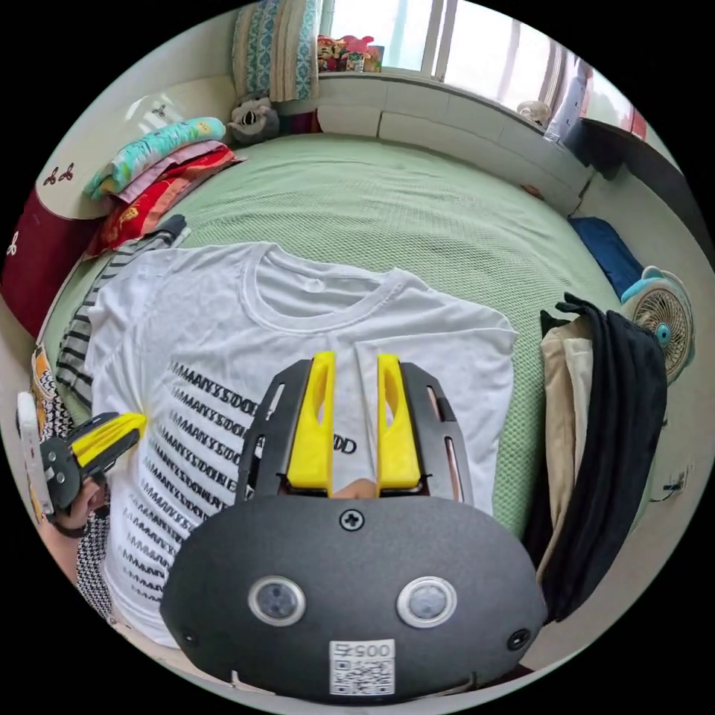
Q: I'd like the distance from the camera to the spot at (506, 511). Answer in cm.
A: 14.3
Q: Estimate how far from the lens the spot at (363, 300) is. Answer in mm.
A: 226
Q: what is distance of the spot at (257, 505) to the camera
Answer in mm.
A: 45
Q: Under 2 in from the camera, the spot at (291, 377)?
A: nope
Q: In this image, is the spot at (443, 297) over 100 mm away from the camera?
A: yep
